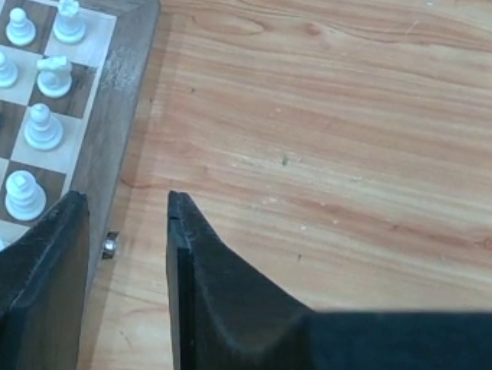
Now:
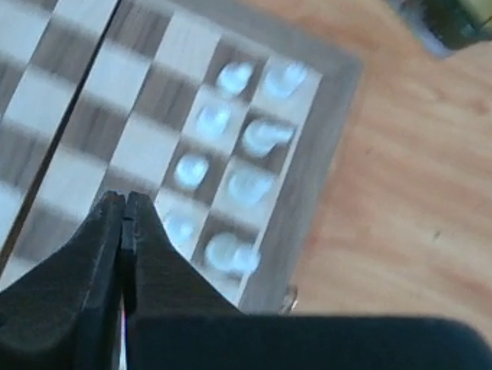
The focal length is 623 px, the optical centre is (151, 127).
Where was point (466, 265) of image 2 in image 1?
[324, 189]
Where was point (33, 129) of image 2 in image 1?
out of view
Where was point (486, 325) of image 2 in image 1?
[360, 250]
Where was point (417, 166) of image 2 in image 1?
[250, 98]
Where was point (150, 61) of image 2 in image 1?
out of view
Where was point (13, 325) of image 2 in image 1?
on the gripper
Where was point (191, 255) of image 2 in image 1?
out of view
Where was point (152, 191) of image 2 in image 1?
out of view
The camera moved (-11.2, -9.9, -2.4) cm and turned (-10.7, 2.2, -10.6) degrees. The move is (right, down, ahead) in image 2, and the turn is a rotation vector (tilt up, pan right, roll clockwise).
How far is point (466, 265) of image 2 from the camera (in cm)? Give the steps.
Same point in image 1: (324, 189)
Lens distortion: small
Without the rotation = (324, 189) rotated by (10.7, -2.2, 10.6) degrees = (294, 101)
Shift in x = 294 - 466 = -172 px
Pixels from centre = 294 - 151 = 143 px
Depth = (focal length · move right - pixels from centre · move ahead) / shift = (623 · (-11.2) - 143 · (-2.4)) / (-172) = (-6977.6 - (-343.2)) / (-172) = -6634.4 / (-172) = 38.6 cm
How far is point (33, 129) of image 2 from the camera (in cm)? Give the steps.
Same point in image 1: out of view, so can't triangulate
Depth by eye ≈ 32.4 cm
